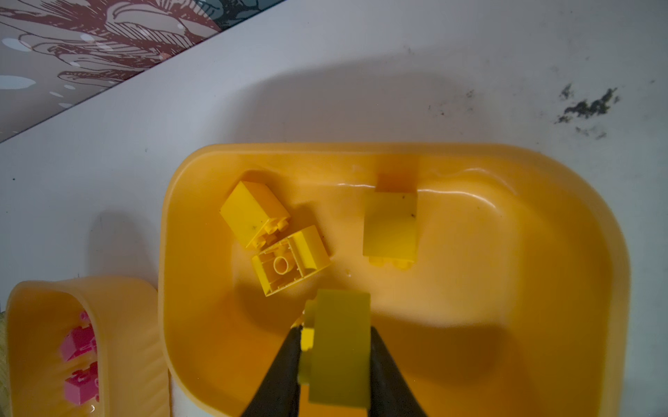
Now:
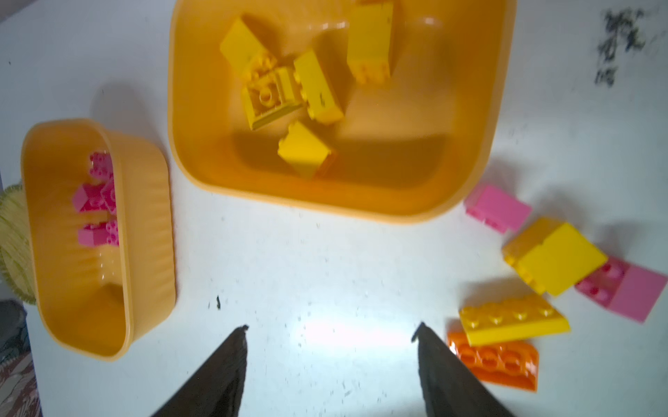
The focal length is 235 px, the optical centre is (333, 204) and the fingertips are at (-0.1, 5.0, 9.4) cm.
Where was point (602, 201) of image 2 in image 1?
out of view
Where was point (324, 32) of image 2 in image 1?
[340, 189]
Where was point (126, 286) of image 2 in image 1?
out of view
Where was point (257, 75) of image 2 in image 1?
[265, 242]
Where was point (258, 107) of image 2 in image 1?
[273, 277]
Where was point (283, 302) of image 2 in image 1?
out of view
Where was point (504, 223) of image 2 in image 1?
out of view
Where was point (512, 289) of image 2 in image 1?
out of view
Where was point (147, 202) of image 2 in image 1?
[139, 368]
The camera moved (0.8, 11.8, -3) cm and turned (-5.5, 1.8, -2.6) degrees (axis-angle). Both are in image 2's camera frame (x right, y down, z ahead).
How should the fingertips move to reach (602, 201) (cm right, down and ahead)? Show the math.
Match in image 1: out of view, so can't triangulate
Depth by eye ≈ 17.0 cm
Right of the camera = (x - centre x) · depth / focal length = (602 - 333) · 17.0 / 235 = 19.5 cm
Down from the camera = (y - centre y) · depth / focal length = (201 - 204) · 17.0 / 235 = -0.2 cm
From the fingertips = (right, down, depth) - fingertips = (19.5, -0.2, 17.0) - (-0.1, 5.0, 9.4) = (19.6, -5.2, 7.6) cm
Between the fingers? no
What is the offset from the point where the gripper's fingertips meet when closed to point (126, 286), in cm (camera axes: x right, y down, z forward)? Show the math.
Match in image 1: out of view, so can't triangulate
Depth by eye ≈ 23.4 cm
Right of the camera ≈ -20.7 cm
Down from the camera ≈ 7.7 cm
From the fingertips = (right, down, depth) - fingertips = (-20.7, 7.7, 23.4) - (-0.1, 5.0, 9.4) = (-20.6, 2.7, 14.0) cm
Between the fingers? no
